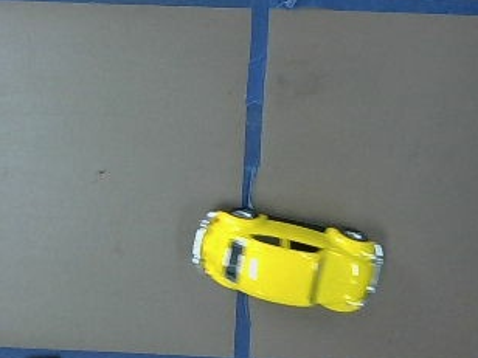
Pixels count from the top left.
1. The yellow beetle car @ (292, 262) — how wide is it in reality?
A) 3.9 inches B) 1.9 inches
B
2. How long is the yellow beetle car @ (292, 262) please?
A) 4.5 inches B) 2.9 inches
A
